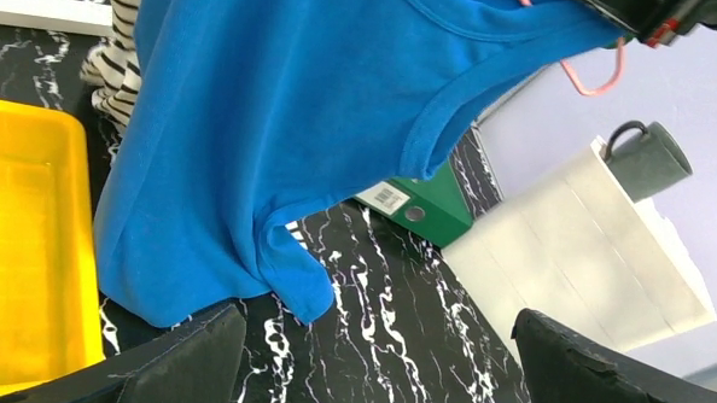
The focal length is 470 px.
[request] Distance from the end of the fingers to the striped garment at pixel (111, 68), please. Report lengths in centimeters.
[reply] 36.1
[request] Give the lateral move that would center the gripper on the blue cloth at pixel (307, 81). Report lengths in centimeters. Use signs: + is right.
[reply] -5.8
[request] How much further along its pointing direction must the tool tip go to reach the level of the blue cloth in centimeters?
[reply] 23.3
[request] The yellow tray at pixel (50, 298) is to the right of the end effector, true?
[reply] nope
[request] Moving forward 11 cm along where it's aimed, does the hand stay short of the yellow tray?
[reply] yep
